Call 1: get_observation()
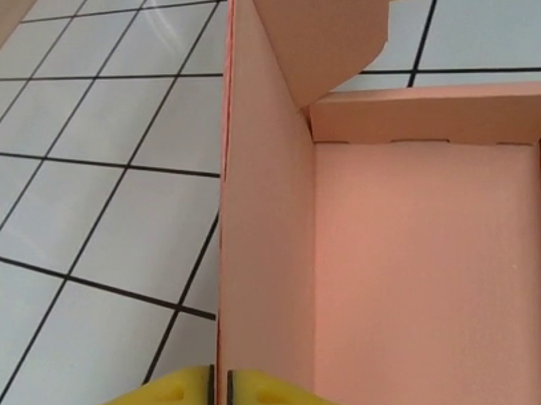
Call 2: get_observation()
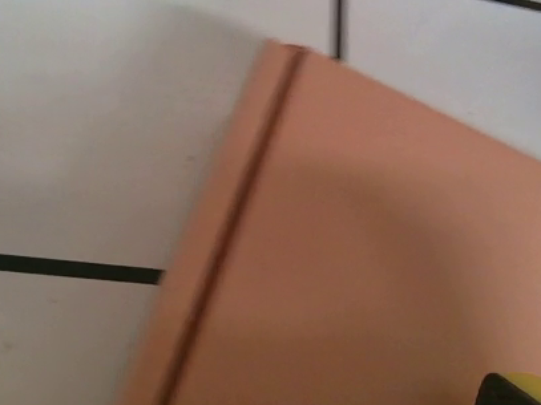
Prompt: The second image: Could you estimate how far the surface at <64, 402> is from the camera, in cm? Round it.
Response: 12 centimeters

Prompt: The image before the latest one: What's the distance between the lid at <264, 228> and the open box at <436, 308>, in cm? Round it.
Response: 12 centimeters

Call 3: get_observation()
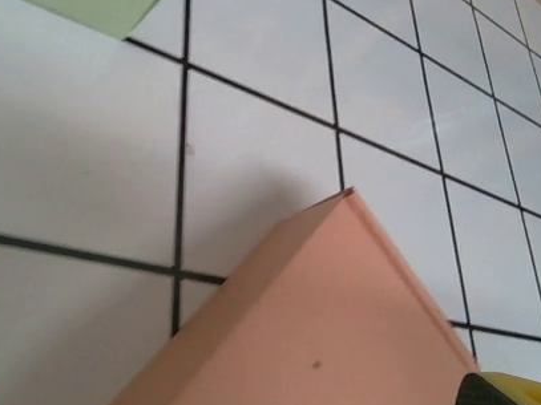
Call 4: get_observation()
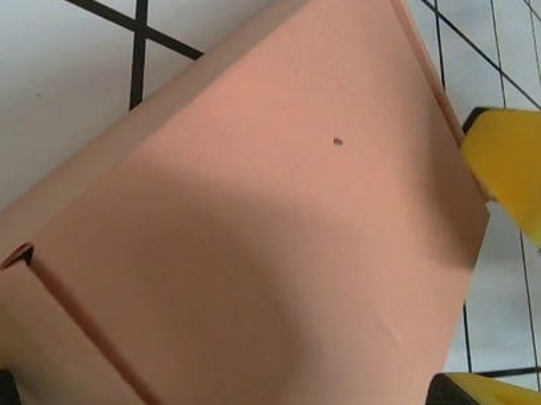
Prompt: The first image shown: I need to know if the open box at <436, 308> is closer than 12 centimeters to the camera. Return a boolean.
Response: False

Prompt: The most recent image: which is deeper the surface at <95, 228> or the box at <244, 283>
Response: The box at <244, 283>

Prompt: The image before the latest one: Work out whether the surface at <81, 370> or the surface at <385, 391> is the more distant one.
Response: The surface at <385, 391>

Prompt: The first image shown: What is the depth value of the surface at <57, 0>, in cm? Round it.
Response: 63 centimeters

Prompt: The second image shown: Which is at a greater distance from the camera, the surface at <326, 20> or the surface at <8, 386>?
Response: The surface at <326, 20>

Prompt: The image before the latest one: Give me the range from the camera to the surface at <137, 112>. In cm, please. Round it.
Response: 21 centimeters

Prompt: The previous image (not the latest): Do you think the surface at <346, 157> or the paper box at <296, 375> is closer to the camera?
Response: The paper box at <296, 375>

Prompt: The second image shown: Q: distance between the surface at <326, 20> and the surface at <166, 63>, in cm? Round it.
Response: 5 centimeters

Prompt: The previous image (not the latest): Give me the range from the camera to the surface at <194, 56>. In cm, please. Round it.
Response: 25 centimeters

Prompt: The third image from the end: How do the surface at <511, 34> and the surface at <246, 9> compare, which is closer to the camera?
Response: The surface at <246, 9>

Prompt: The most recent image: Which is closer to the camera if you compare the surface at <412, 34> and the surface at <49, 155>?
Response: The surface at <49, 155>

